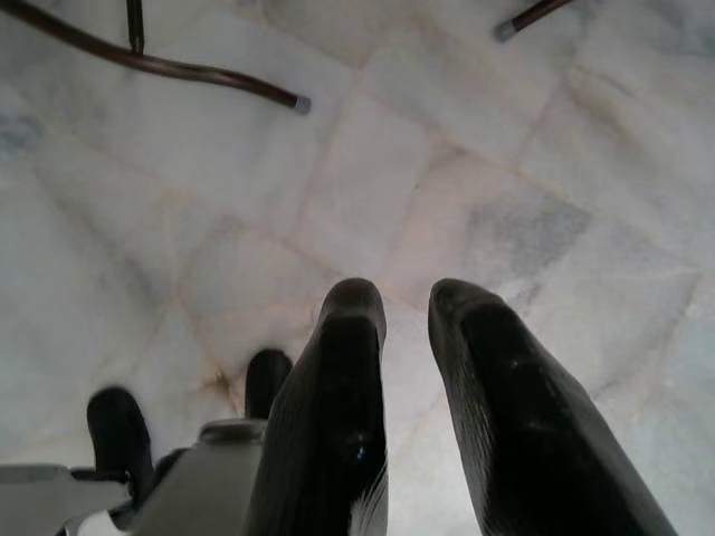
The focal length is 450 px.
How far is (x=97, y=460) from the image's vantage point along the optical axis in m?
0.592

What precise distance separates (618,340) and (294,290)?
1.562 ft

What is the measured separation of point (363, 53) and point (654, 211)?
503mm

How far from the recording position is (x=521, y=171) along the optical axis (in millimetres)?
677

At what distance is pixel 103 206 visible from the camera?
0.668 meters

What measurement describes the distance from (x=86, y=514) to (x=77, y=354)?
245 mm

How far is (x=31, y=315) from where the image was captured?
650mm

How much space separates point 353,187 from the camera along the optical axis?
26.49 inches

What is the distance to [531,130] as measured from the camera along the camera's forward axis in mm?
685

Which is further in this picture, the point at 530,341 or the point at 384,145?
the point at 384,145

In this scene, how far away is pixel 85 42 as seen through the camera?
508 mm

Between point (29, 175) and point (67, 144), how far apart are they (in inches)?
2.84

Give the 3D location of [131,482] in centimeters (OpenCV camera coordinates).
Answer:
(-28.2, 26.8, 55.9)

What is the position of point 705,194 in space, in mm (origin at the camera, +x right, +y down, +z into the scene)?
(524, -110, 676)

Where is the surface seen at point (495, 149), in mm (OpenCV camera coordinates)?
(208, -179, 681)

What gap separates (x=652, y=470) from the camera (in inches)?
24.95

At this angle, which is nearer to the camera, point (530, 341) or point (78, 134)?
point (530, 341)

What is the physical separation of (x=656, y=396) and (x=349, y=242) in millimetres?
494

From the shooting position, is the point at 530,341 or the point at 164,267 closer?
the point at 530,341

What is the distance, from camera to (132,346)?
2.118 ft

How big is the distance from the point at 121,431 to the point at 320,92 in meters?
0.560
